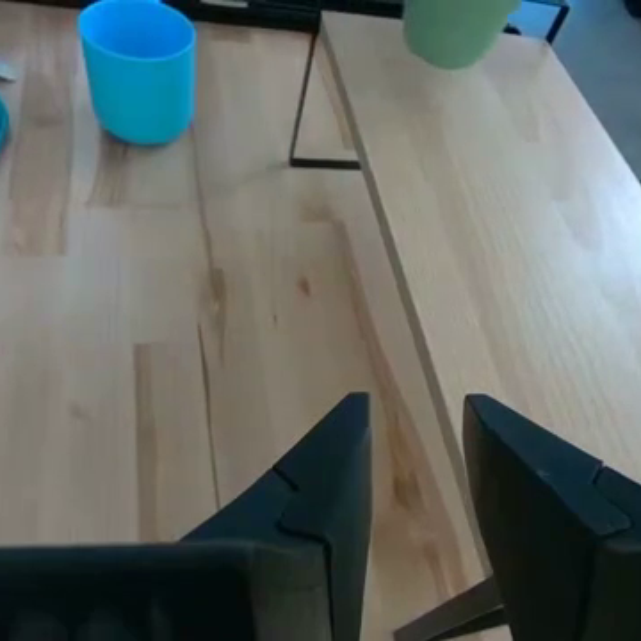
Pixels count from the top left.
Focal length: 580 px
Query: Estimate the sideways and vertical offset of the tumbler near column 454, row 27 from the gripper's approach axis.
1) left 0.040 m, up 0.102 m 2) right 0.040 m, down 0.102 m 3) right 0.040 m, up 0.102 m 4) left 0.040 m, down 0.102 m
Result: 3
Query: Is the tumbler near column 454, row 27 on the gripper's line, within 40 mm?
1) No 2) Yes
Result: 1
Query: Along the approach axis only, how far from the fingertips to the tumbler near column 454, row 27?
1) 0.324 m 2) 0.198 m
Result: 1
